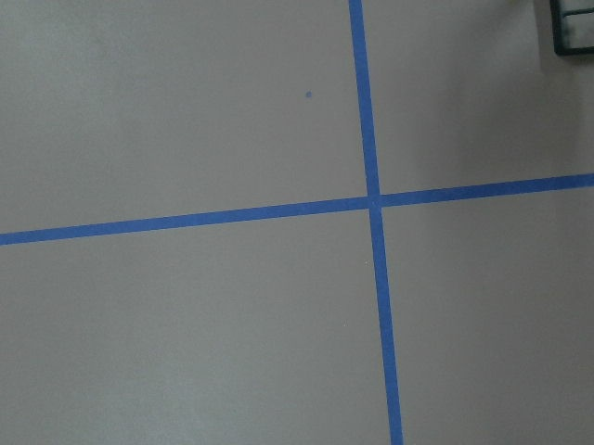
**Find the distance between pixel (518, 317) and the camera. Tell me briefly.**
Roughly 343 mm from the viewpoint.

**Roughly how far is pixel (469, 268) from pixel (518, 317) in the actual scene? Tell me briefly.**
I'd say 55 mm.

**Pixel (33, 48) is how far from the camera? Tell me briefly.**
The camera is 373 mm from pixel (33, 48).

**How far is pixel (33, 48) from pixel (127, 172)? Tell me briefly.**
Somewhere around 137 mm.

